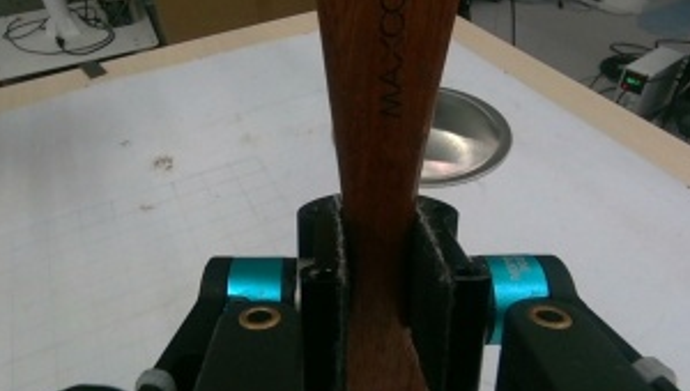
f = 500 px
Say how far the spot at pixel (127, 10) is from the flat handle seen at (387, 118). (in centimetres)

Looks like 229.8 cm.

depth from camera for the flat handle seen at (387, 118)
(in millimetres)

That's 75 mm.

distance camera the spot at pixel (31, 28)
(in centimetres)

Its depth is about 206.5 cm.

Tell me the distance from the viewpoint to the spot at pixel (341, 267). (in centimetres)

Maybe 7.7 cm.

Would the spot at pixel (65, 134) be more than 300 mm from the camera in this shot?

Yep.

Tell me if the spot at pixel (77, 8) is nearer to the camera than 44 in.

Nope.

